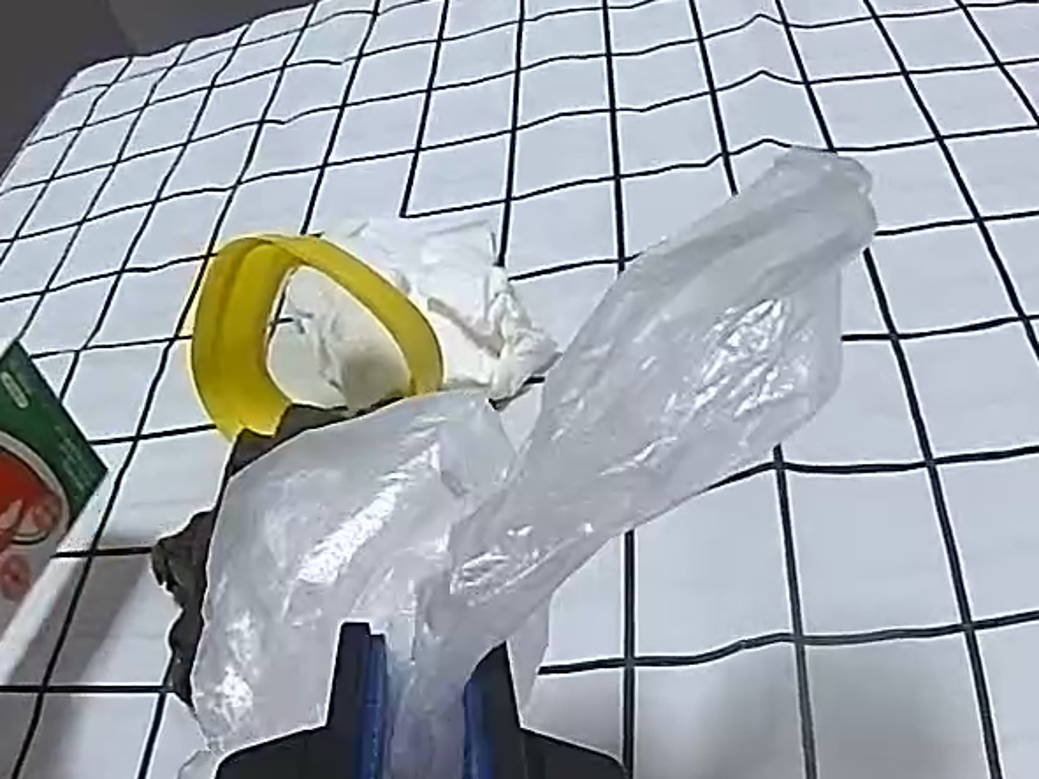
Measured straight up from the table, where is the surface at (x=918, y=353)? Relative to the table, the height of the surface at (x=918, y=353) is 0.000 metres.
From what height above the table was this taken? The lens's height over the table is 0.209 metres.
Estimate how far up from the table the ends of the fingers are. The fingertips are 0.097 metres off the table.
